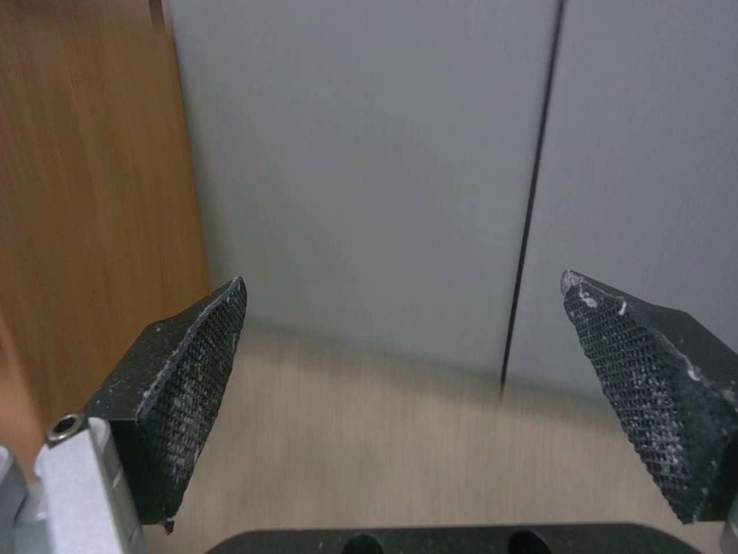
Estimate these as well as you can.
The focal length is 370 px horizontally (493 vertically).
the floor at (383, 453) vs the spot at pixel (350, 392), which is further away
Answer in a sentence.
The farther one is the spot at pixel (350, 392).
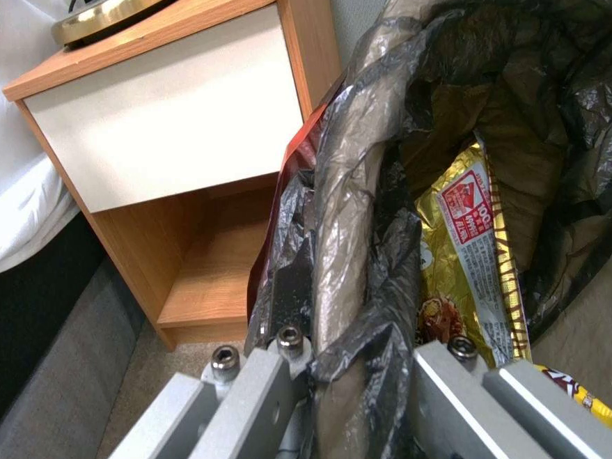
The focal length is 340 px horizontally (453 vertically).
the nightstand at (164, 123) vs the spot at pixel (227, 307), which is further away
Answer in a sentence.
The farther one is the spot at pixel (227, 307).
